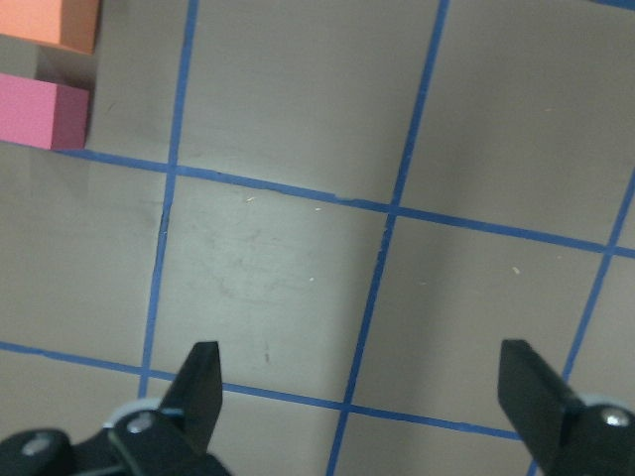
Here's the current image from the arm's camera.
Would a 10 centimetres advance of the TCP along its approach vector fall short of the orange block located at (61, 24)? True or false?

True.

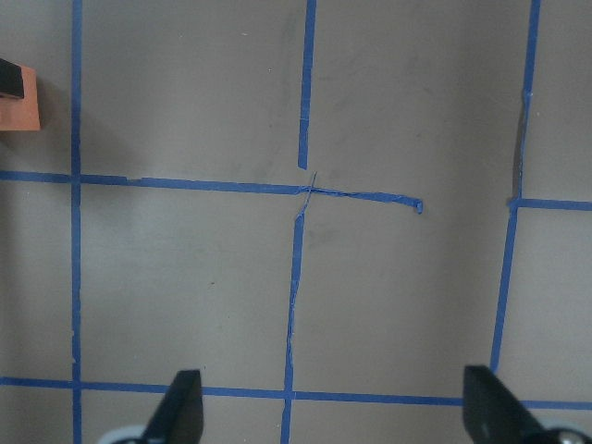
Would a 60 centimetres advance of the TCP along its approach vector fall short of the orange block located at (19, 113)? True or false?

False.

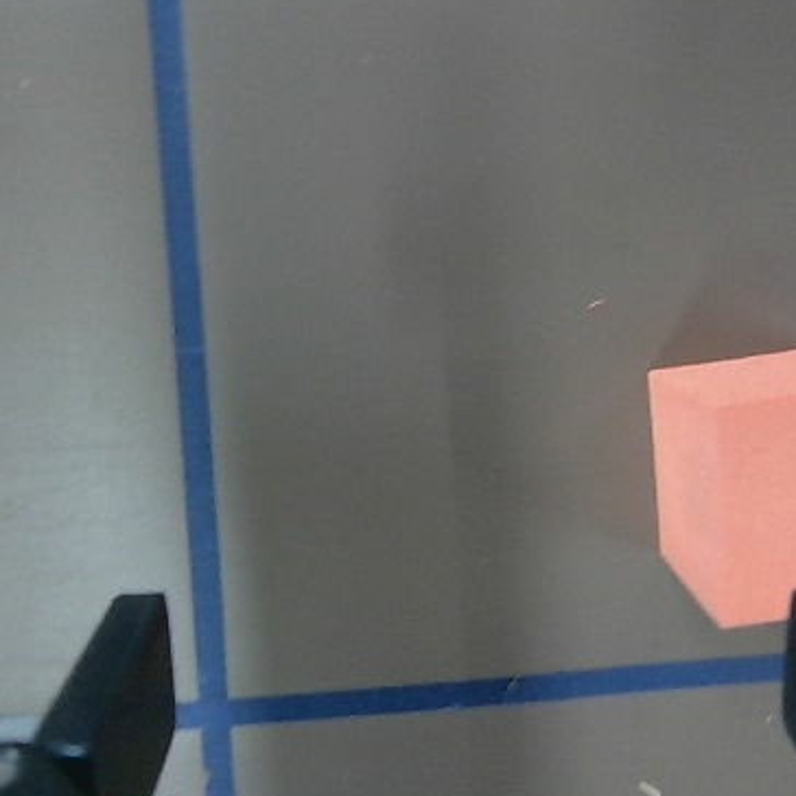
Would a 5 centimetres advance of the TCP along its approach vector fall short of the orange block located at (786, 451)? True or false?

True.

